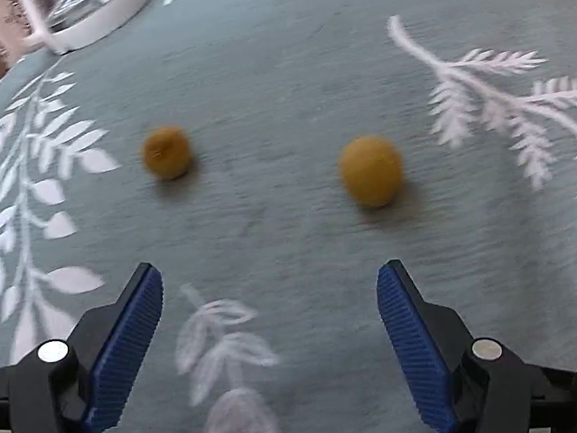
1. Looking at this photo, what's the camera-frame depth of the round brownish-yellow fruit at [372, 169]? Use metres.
0.152 m
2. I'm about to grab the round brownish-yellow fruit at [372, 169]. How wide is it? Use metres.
0.024 m
